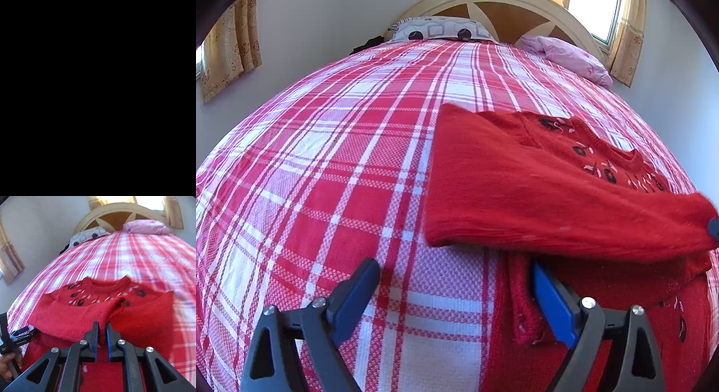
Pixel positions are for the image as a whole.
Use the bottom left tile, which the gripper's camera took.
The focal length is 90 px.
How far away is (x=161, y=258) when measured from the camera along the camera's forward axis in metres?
0.340

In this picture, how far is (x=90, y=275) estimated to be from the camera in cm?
37.7

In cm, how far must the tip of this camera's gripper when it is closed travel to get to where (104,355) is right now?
6.5

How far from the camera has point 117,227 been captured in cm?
119.7

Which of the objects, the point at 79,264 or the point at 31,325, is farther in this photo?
the point at 79,264

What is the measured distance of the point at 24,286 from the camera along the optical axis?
1.204 meters

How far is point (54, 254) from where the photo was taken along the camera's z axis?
72.80 inches

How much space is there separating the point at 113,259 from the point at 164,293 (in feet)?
1.012

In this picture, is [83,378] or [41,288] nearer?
[83,378]

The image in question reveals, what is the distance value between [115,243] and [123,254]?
29.2 centimetres

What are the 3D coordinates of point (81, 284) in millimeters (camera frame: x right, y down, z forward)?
(-61, -37, 334)

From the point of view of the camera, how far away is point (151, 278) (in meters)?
0.257

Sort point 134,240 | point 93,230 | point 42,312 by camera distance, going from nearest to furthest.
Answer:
point 42,312
point 134,240
point 93,230

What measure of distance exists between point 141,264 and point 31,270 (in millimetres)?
1721

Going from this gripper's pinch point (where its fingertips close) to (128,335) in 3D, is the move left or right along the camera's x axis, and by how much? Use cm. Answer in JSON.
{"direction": "right", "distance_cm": 4.3}

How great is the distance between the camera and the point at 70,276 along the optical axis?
41.7cm

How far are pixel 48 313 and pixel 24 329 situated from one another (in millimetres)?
175

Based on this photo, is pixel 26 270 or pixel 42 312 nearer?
pixel 42 312

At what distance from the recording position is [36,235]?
4.193 ft

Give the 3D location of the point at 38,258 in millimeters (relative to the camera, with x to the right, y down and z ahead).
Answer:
(-1160, -694, 1428)

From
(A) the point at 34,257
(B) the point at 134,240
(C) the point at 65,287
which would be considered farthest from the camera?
(A) the point at 34,257

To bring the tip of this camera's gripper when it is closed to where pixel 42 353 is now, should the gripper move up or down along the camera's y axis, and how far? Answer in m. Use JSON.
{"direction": "down", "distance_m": 0.109}

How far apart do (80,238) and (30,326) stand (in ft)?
3.827

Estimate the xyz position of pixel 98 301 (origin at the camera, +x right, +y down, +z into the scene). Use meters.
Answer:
(0.002, 0.020, 0.254)

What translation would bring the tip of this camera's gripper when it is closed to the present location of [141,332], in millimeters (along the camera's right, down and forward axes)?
(65, 18, 5)

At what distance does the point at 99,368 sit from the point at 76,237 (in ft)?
4.424

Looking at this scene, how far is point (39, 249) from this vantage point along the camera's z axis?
1436 mm
